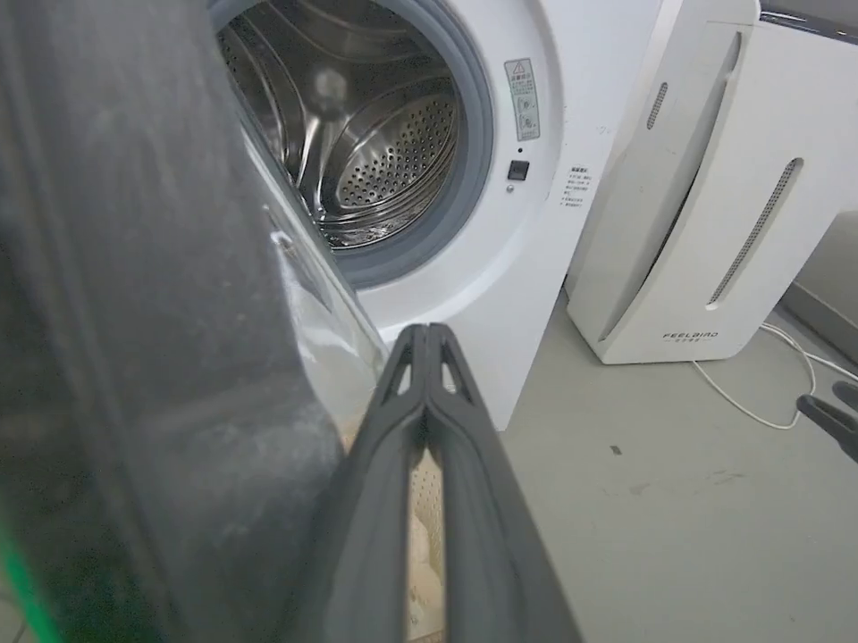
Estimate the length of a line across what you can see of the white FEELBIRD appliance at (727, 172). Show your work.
True span: about 40.2 cm
Endpoints: (634, 132), (832, 218)
Span in the image = sqrt((832 - 634)^2 + (218 - 132)^2) = 216 px
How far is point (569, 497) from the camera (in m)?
0.71
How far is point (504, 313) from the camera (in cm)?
58.9
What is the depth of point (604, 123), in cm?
45.1
